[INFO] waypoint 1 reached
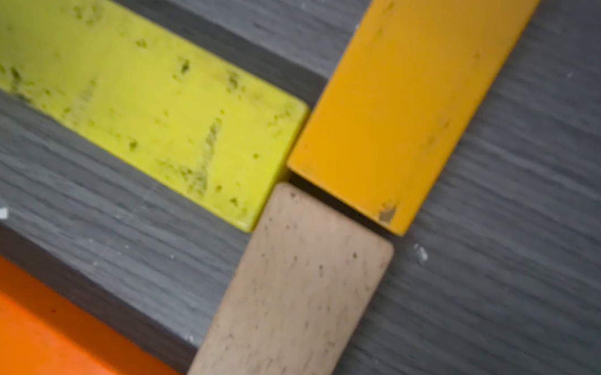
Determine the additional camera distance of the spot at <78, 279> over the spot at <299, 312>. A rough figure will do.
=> 3cm
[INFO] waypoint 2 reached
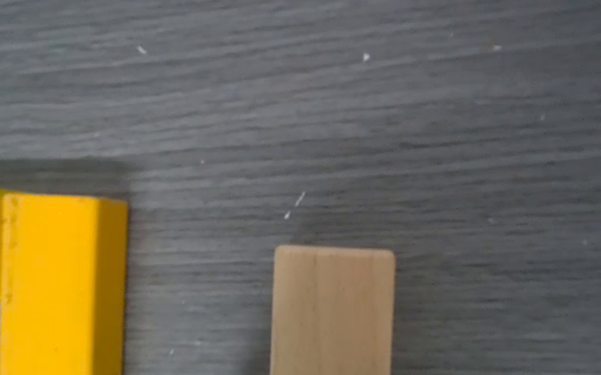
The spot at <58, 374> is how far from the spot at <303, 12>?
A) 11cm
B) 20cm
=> A
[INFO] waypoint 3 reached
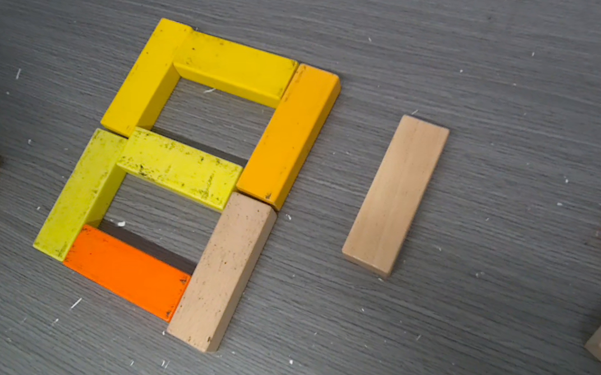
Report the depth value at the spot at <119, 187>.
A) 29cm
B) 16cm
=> A
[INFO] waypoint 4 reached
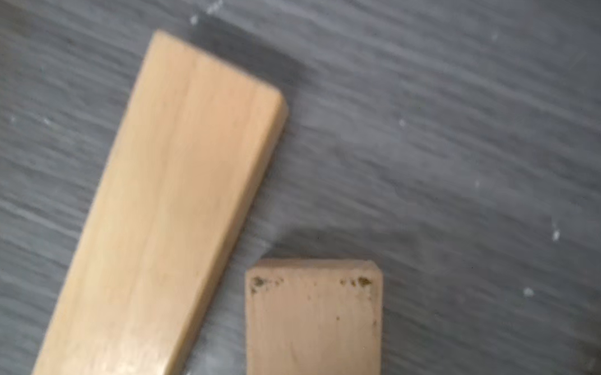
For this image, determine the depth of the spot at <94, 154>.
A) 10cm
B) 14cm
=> A
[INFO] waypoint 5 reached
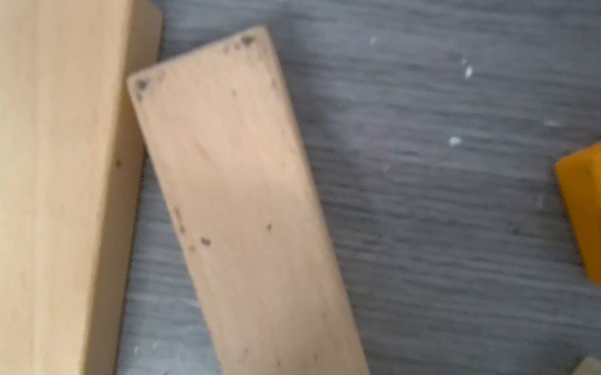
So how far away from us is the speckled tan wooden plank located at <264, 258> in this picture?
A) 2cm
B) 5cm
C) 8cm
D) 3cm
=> C
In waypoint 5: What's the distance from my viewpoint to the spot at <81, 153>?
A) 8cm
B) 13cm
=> A
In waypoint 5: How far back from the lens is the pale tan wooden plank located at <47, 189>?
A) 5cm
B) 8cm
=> B
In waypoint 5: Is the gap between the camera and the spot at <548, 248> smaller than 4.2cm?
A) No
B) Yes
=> A
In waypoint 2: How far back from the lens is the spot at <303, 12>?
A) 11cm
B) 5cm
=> A
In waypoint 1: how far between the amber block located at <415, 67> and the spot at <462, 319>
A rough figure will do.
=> 5cm
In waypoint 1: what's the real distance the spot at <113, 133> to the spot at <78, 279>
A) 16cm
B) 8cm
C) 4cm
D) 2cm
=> C
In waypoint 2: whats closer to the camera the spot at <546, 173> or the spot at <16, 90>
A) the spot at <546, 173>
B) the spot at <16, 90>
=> A
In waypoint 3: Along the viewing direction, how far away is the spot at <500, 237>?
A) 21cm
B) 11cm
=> A
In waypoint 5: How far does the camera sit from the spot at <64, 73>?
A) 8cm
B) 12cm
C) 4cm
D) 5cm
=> A
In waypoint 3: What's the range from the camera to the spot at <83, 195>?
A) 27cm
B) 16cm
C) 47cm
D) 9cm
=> A
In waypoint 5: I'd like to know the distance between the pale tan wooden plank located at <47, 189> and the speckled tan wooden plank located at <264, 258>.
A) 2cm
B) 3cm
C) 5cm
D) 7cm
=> C
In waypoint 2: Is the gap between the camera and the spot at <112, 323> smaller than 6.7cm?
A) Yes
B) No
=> B
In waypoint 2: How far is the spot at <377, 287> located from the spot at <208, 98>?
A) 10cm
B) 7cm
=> B
